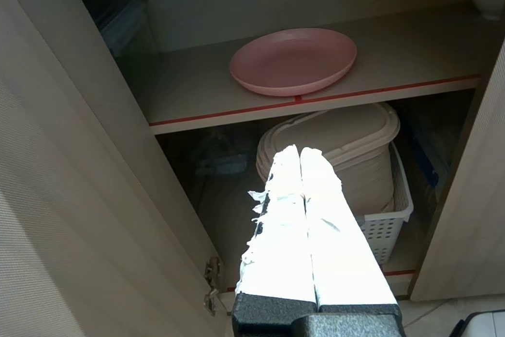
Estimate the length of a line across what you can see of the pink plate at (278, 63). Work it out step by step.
Physical span ~ 19.5 cm
Edges: (230, 69), (355, 55)
Apparent span = sqrt((355 - 230)**2 + (69 - 55)**2) = 126 px
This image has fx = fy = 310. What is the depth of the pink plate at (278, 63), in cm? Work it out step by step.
Depth = focal length * physical span / apparent span = 310 * 19.5 / 126 = 48.0 cm
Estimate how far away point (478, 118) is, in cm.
32.9
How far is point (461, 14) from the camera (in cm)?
55.1
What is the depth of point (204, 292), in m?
0.585
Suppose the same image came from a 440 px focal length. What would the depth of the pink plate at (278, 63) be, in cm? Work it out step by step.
Depth = focal length * physical span / apparent span = 440 * 19.5 / 126 = 68.1 cm
